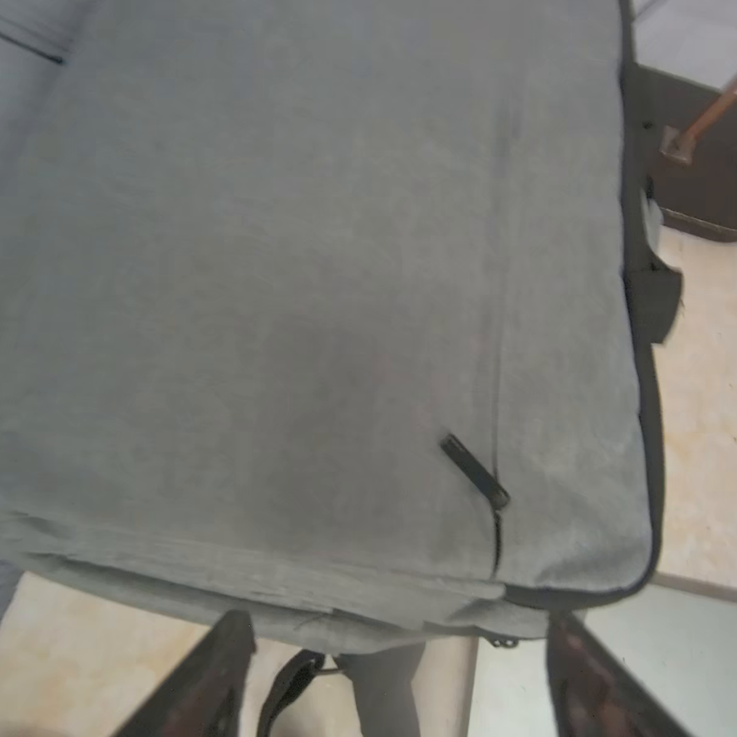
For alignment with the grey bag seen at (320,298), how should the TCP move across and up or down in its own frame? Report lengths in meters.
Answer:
left by 0.027 m; up by 0.032 m
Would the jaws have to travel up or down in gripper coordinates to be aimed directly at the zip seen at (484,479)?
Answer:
down
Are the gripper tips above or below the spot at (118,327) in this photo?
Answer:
below
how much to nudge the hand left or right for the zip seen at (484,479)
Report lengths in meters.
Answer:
right by 0.045 m
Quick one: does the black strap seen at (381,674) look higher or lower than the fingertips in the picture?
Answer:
lower
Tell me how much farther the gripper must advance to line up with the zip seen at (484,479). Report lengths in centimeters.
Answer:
about 7.6 cm
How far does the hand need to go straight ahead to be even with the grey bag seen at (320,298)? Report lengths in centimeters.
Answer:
about 12.5 cm
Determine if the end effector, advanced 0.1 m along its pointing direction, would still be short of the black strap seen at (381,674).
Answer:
no
